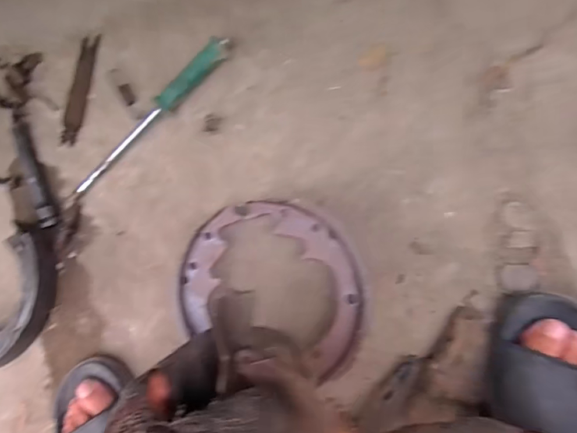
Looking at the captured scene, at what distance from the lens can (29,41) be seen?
523 mm

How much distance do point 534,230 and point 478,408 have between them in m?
0.190

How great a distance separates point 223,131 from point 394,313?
0.275 meters

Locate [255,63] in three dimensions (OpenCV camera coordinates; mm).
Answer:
(-41, -176, 525)

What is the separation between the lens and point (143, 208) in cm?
51.6

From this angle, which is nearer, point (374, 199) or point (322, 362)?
point (322, 362)

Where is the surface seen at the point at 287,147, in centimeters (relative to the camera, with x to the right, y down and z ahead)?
(-0.3, -7.8, 52.1)

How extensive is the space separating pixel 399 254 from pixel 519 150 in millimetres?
165

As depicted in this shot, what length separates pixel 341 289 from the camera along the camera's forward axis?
48.6 cm

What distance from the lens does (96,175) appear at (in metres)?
0.514

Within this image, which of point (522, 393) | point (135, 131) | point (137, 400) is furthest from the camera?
point (135, 131)

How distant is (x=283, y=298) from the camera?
1.647ft

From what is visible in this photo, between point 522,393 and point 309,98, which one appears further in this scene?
point 309,98

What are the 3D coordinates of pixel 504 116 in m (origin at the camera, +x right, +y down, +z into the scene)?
(0.223, -0.106, 0.525)

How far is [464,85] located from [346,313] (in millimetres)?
276

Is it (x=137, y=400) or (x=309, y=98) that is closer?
(x=137, y=400)

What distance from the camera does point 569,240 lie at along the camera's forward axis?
506mm

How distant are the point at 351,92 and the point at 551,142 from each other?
0.208 meters

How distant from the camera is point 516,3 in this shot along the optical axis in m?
0.527

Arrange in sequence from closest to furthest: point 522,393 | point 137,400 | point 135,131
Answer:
point 137,400 < point 522,393 < point 135,131

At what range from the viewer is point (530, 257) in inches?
20.24

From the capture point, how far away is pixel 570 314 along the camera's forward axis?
0.473 m

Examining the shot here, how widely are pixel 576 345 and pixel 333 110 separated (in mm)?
327
